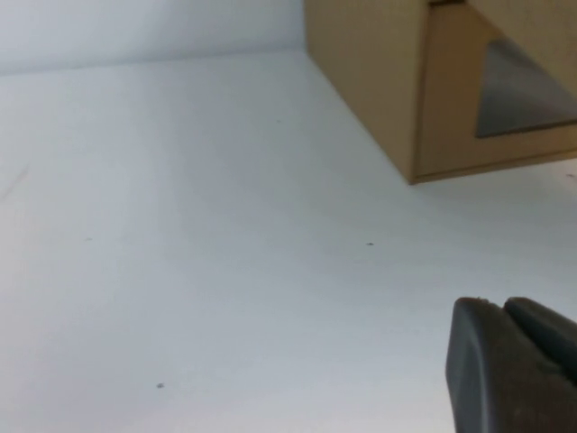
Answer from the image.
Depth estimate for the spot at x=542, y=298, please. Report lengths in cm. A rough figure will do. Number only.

33

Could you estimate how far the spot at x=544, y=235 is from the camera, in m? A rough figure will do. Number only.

0.38

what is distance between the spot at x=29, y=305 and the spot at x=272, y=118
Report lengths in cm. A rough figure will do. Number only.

30

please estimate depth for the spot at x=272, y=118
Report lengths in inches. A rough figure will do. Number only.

22

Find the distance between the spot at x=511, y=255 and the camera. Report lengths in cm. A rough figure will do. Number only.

36

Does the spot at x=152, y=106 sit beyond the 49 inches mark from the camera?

No

